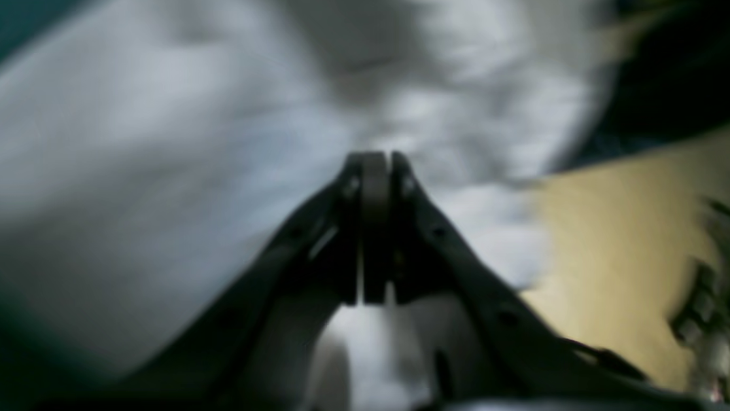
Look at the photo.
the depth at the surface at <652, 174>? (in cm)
126.2 centimetres
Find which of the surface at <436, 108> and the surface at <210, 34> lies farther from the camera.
The surface at <436, 108>
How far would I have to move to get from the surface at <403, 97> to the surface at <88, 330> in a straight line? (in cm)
16.9 centimetres
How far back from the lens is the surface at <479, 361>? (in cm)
6.0 centimetres
